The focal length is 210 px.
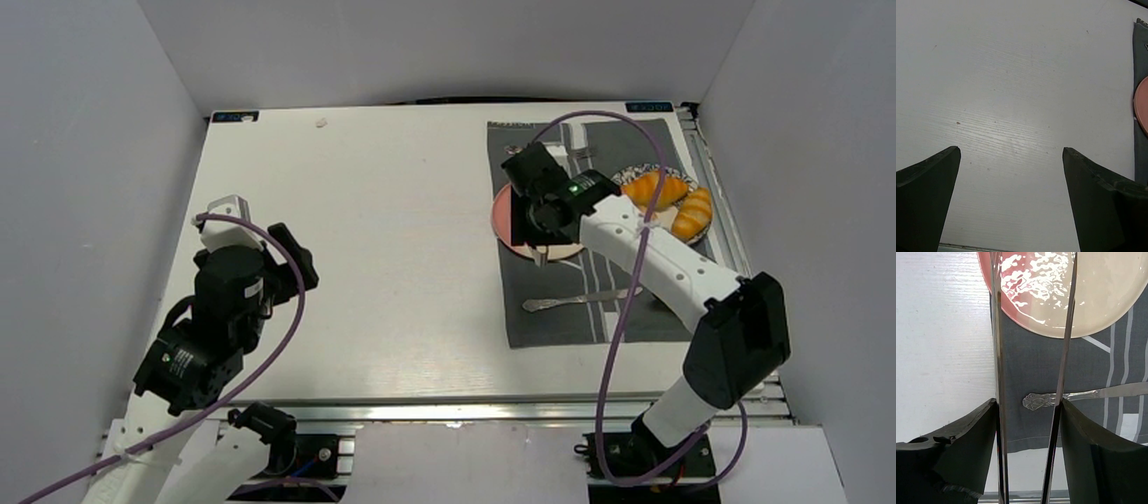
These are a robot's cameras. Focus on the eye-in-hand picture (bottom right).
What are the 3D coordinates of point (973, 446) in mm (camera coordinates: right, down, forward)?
(-22, 31, 95)

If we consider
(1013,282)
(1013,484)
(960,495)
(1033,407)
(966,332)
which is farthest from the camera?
(1013,484)

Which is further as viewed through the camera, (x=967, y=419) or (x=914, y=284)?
(x=914, y=284)

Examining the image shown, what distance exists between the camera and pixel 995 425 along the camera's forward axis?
143 mm

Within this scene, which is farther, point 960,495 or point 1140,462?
point 960,495

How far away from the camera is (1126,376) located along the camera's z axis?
0.917ft

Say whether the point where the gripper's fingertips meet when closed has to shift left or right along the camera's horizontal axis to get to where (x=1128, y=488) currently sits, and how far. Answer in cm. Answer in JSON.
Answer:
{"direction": "right", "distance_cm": 1.9}

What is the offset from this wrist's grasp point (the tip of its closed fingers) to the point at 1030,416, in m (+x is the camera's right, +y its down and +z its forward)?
(0.008, 0.038, 0.155)

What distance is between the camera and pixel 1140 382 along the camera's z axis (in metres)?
0.282

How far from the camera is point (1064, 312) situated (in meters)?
0.257

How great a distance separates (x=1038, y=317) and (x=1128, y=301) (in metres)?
0.115

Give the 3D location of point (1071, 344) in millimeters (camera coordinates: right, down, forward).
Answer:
(66, -45, 270)

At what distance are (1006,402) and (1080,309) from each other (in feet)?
0.526

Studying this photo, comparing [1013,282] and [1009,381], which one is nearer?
[1013,282]

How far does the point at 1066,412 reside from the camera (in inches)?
4.51

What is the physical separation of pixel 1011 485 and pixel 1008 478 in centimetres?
1.7

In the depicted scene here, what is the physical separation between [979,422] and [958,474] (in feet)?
0.098

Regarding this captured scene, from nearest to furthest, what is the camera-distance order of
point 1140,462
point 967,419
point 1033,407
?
point 1140,462 → point 967,419 → point 1033,407

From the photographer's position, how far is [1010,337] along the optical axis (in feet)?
0.889

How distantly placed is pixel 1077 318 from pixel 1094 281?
0.049 m

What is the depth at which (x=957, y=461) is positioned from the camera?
0.249 feet

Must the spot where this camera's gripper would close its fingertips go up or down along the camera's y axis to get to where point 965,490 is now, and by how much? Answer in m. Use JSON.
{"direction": "down", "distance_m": 0.027}

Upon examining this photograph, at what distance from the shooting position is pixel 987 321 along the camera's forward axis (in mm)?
271

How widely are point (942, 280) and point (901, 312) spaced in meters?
0.068

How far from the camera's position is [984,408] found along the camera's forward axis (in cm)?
12.2

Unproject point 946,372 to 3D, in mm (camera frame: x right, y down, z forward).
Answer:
(-104, -8, 293)

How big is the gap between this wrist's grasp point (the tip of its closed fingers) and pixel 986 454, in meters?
0.047
